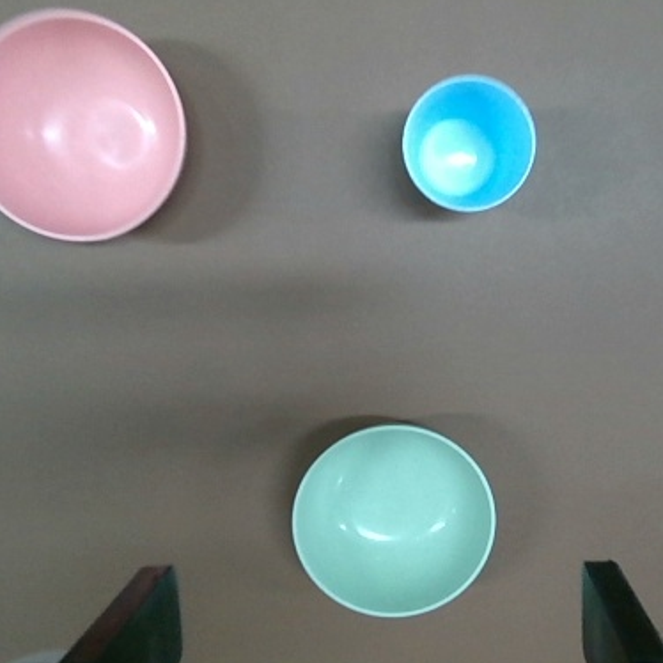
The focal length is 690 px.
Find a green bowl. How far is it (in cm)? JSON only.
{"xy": [394, 506], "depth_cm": 50.0}
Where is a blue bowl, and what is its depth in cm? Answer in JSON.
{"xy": [468, 128], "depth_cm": 45.8}
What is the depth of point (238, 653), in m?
0.518
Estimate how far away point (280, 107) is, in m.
0.463
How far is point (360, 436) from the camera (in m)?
0.479
